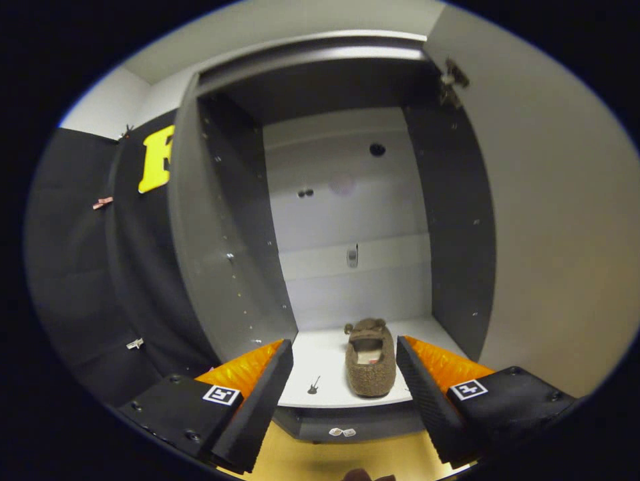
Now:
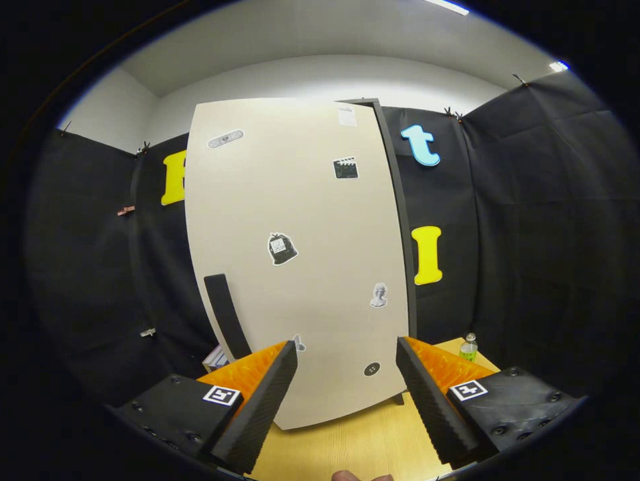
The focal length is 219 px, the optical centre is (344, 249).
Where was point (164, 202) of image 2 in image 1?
[141, 189]
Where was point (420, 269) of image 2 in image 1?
hidden
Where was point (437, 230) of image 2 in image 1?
hidden
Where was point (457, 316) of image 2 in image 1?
hidden
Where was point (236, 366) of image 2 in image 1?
on the gripper
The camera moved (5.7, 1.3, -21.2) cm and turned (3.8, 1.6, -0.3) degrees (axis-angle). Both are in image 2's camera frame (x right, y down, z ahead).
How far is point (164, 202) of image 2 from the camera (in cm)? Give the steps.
Same point in image 1: (141, 189)
Lens distortion: too large to triangulate
Estimated depth ≈ 72.3 cm
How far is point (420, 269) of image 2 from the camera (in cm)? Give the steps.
Same point in image 1: hidden, so can't triangulate
Estimated depth ≈ 96.0 cm
